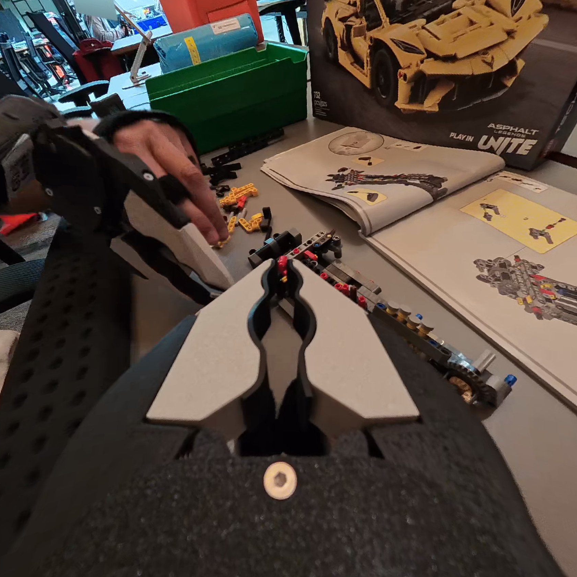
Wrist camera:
how far point [423, 219] from point [547, 52]
Measure in inches. No need to be exact.
7 inches.

Tell me the distance between the camera and point [321, 384]. Measure in inches. No need to be exact.
3 inches.

does point [166, 311] exceed 30 inches in distance from the camera
Nope.

